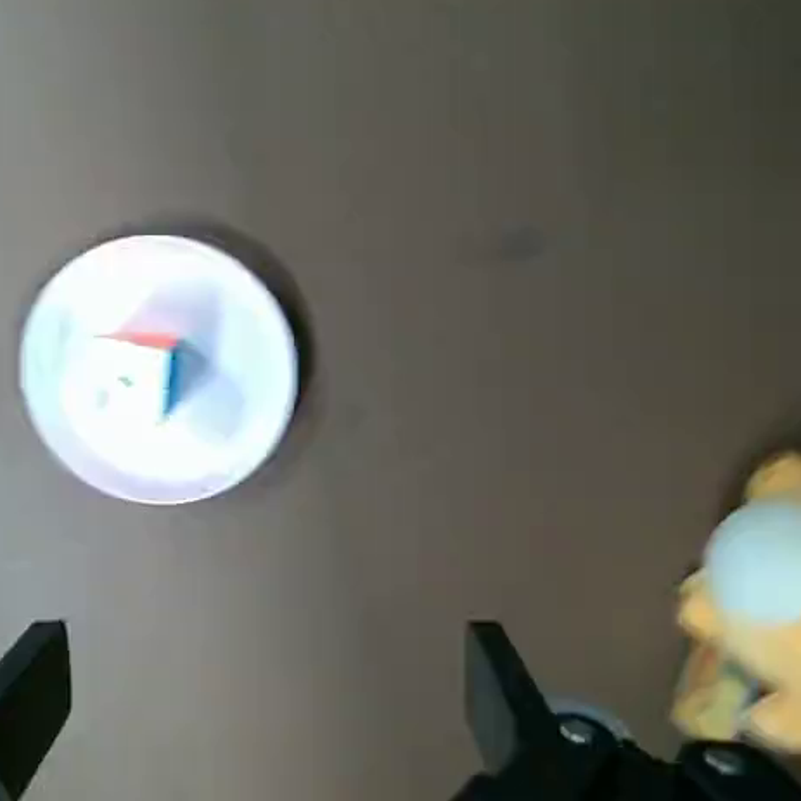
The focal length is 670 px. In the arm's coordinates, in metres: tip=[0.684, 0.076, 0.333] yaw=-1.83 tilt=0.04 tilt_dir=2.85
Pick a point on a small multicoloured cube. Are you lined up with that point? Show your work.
Small multicoloured cube: at (144, 372)
Where the gripper would land: (300, 395)
Offset right in the image ≈ -0.097 m
Offset up in the image ≈ 0.024 m
Image right, in the arm's axes = (cos(yaw), sin(yaw)) = (cos(-1.83), sin(-1.83)) = (-0.256, -0.967)
Image up, in the arm's axes = (-sin(yaw), cos(yaw)) = (0.967, -0.256)
Move = offset right × image right + offset up × image up = -0.097 × (-0.256, -0.967) + 0.024 × (0.967, -0.256) = (0.048, 0.088) m
New position = tip + move = (0.684, 0.076) + (0.048, 0.088) = (0.732, 0.164) m
Length of the move = √(0.048² + 0.088²) = 0.100 m
Lined up (within 0.02 m)? 0.100 ≥ 0.02, so no
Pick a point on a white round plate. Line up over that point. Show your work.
White round plate: at (239, 431)
Where the gripper would land: (300, 395)
Offset right in the image ≈ -0.043 m
Offset up in the image ≈ -0.024 m
Image right, in the arm's axes = (cos(yaw), sin(yaw)) = (cos(-1.83), sin(-1.83)) = (-0.256, -0.967)
Image up, in the arm's axes = (-sin(yaw), cos(yaw)) = (0.967, -0.256)
Move = offset right × image right + offset up × image up = -0.043 × (-0.256, -0.967) + (-0.024) × (0.967, -0.256) = (-0.012, 0.048) m
New position = tip + move = (0.684, 0.076) + (-0.012, 0.048) = (0.672, 0.124) m
Length of the move = √((-0.012)² + 0.048²) = 0.049 m
Lined up already (within 0.02 m)? 0.049 ≥ 0.02, so no
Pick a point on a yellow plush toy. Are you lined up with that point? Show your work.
Yellow plush toy: at (777, 613)
Where the gripper would land: (300, 395)
Offset right in the image ≈ 0.279 m
Offset up in the image ≈ -0.114 m
Image right, in the arm's axes = (cos(yaw), sin(yaw)) = (cos(-1.83), sin(-1.83)) = (-0.256, -0.967)
Image up, in the arm's axes = (-sin(yaw), cos(yaw)) = (0.967, -0.256)
Move = offset right × image right + offset up × image up = 0.279 × (-0.256, -0.967) + (-0.114) × (0.967, -0.256) = (-0.182, -0.241) m
New position = tip + move = (0.684, 0.076) + (-0.182, -0.241) = (0.502, -0.165) m
Length of the move = √((-0.182)² + (-0.241)²) = 0.302 m
Lined up (within 0.02 m)? 0.302 ≥ 0.02, so no
